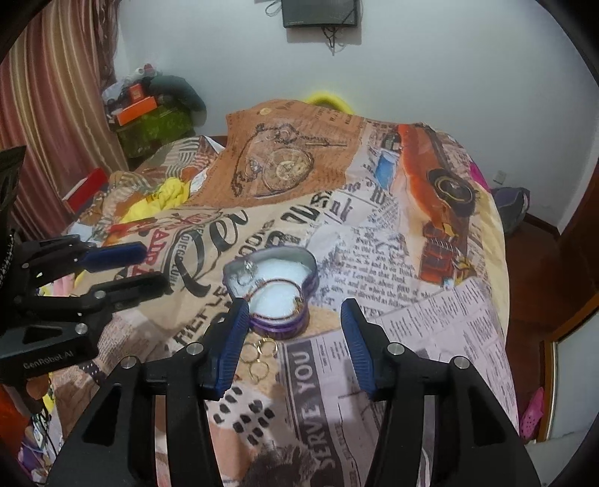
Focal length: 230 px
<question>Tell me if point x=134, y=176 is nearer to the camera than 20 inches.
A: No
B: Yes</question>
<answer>A</answer>
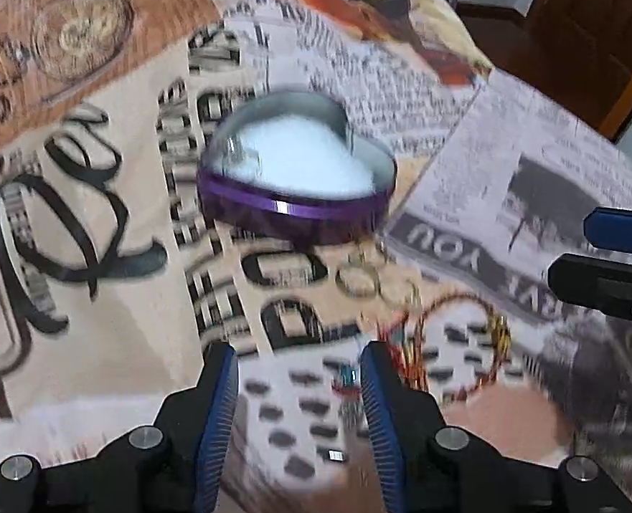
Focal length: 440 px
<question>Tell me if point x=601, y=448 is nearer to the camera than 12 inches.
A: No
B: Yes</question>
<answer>B</answer>
